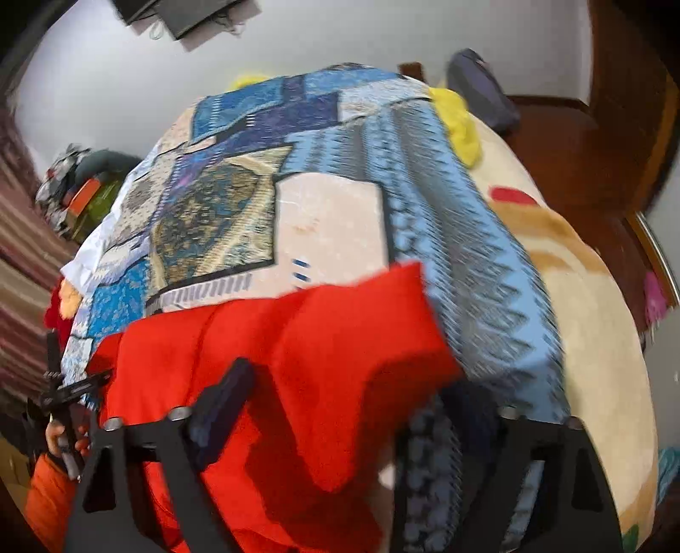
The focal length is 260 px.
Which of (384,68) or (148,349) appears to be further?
(384,68)

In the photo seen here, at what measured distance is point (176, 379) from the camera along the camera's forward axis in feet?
0.426

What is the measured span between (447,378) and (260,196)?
0.219m

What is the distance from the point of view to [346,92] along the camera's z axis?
335 millimetres

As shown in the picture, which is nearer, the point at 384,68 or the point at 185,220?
the point at 185,220

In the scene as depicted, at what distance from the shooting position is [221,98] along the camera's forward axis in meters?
0.491

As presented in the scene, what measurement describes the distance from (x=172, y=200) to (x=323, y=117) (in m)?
0.351

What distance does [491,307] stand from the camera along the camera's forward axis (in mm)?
114

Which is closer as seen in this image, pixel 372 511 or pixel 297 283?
pixel 372 511

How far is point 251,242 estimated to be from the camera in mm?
218

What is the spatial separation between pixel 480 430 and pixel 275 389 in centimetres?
8.7

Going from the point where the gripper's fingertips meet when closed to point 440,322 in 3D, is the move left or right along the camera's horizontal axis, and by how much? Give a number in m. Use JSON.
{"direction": "right", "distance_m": 0.047}

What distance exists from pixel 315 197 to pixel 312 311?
0.373 feet

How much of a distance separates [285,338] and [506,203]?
208 mm

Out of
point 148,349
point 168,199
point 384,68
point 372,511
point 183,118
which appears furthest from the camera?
point 384,68

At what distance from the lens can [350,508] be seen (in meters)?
0.093

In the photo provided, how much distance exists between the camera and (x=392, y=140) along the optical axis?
0.241 m

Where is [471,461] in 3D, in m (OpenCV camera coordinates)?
(0.040, 0.055, 0.061)

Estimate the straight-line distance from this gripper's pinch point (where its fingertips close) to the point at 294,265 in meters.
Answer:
0.087

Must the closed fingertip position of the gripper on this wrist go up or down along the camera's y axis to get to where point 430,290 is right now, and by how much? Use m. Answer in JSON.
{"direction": "up", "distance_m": 0.035}

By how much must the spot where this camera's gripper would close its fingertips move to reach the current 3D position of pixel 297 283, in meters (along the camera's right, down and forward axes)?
(-0.033, -0.039, 0.052)

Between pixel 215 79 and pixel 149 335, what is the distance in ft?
4.728

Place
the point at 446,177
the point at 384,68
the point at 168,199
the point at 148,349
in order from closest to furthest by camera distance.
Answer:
1. the point at 148,349
2. the point at 446,177
3. the point at 168,199
4. the point at 384,68

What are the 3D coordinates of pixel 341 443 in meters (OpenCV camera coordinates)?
(0.000, 0.062, 0.091)

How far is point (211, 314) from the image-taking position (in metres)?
0.142

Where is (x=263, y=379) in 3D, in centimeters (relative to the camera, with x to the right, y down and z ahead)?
(-3.7, 4.3, 11.2)

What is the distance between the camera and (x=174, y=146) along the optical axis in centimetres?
49.8
